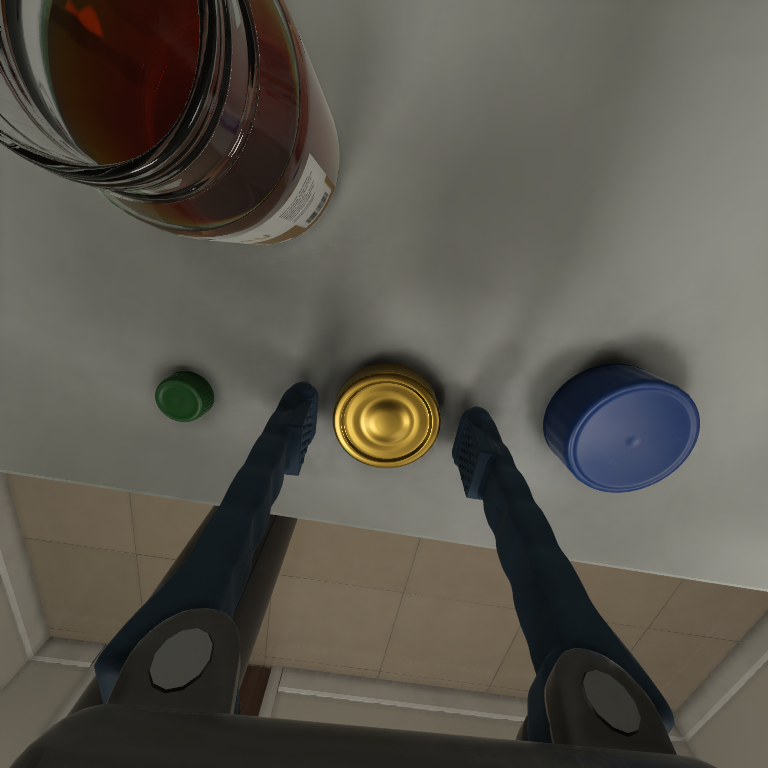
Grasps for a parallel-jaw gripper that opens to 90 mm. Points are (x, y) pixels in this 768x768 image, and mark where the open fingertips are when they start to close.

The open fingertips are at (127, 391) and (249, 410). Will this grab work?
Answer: Yes

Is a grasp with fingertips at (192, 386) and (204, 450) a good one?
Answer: No

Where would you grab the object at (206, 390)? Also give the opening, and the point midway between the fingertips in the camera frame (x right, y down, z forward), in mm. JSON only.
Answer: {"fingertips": [[155, 358], [220, 427]], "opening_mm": 49, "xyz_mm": [-107, 6, 181]}

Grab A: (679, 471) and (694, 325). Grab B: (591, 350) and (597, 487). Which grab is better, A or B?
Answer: B

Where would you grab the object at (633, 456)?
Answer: [[549, 474], [672, 360]]

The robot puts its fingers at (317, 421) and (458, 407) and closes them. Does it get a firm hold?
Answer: Yes

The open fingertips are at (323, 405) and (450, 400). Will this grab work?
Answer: Yes

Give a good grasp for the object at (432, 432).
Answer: [[316, 412], [458, 413]]

